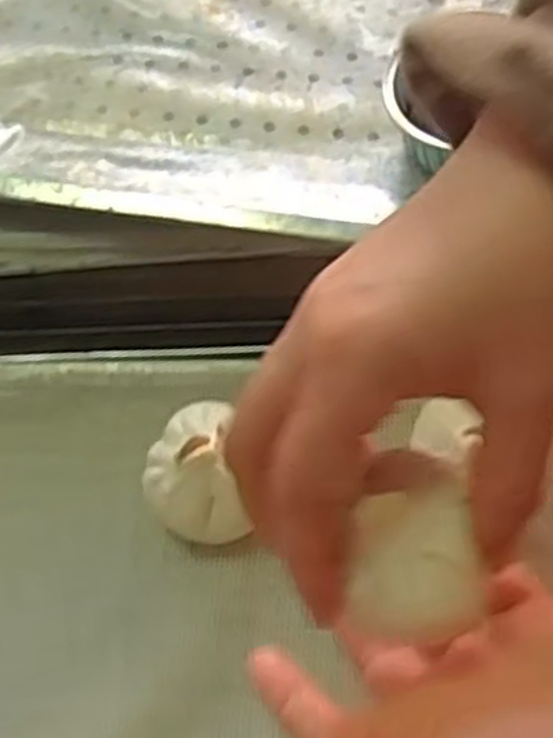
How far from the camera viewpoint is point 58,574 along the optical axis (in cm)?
40.5

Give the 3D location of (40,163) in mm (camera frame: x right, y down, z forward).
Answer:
(-113, -99, 432)

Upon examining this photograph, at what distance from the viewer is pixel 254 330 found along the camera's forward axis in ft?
1.64

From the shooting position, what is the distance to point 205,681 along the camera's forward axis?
0.39 metres

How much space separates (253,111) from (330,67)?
48 mm

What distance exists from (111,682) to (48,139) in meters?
0.24

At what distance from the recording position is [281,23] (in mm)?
472

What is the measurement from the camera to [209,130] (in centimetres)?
44.5

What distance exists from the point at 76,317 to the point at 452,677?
301 millimetres

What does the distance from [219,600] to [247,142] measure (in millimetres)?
208

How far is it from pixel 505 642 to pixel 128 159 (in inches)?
10.57

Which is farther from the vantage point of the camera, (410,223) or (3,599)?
(3,599)

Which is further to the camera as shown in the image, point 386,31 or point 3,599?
point 386,31

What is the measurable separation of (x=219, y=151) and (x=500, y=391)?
236mm

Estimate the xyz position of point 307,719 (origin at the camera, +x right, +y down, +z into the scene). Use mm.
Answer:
(9, 106, 306)

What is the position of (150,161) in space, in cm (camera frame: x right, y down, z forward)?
(-6.1, -10.0, 43.5)

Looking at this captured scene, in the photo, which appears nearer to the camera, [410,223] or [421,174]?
[410,223]

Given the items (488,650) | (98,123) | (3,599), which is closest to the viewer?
(488,650)

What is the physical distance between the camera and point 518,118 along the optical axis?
23.3cm

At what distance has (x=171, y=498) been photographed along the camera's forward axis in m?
0.39

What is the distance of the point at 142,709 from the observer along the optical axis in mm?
384

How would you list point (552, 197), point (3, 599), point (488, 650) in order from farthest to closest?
1. point (3, 599)
2. point (488, 650)
3. point (552, 197)

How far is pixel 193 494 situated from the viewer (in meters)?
0.39
